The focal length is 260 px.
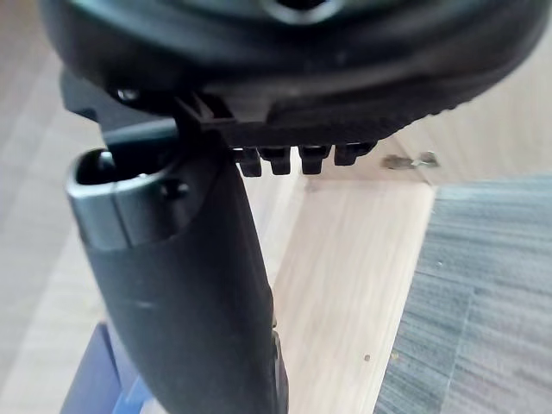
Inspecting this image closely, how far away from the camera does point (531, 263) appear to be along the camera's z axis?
494 millimetres

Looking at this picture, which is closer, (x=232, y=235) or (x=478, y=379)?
(x=232, y=235)

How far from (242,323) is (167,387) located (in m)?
0.023

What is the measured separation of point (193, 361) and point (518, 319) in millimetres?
645

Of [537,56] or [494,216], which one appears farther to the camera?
[494,216]

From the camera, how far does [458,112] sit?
387mm

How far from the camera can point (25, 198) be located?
0.421 metres

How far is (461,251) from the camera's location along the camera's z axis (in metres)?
0.579

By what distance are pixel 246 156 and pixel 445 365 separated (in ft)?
2.105

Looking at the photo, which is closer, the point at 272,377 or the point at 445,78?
the point at 445,78

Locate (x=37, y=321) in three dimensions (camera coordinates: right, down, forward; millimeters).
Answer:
(-434, 200, 454)

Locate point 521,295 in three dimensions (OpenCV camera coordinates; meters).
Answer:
(0.455, 0.164, 0.487)

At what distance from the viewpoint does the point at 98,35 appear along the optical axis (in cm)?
3.9

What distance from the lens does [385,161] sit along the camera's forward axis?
57.3 centimetres

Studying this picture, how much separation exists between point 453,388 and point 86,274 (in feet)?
2.438

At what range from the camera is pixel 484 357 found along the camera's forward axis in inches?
19.30

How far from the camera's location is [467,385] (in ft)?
1.610

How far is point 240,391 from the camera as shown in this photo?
6.8 cm

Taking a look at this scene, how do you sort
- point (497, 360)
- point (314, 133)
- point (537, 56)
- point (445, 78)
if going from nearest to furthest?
point (445, 78), point (314, 133), point (537, 56), point (497, 360)

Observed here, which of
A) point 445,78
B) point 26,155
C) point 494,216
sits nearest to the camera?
point 445,78

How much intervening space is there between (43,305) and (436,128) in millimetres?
746

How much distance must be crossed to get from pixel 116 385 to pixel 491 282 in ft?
2.231

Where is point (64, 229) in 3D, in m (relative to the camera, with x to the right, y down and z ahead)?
(-0.389, 0.037, 0.464)
